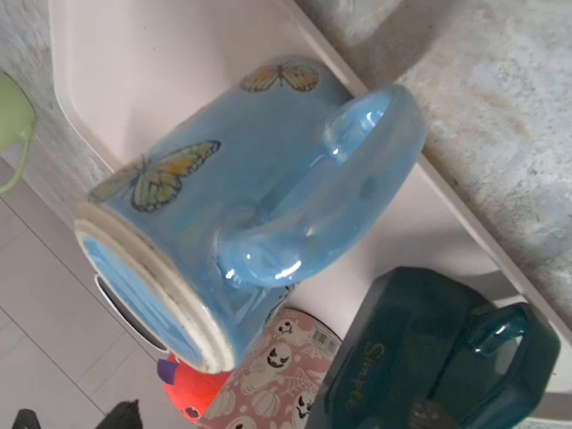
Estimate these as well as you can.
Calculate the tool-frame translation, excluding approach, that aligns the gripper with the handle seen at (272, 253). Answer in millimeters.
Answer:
Move the gripper 1mm right and 32mm up.
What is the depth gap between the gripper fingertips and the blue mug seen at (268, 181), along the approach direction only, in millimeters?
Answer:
I'd say 58mm.
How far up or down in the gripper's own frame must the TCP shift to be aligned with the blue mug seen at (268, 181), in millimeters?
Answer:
You'd move 37mm up.
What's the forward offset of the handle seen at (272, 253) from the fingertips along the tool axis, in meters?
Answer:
It's 0.023m.
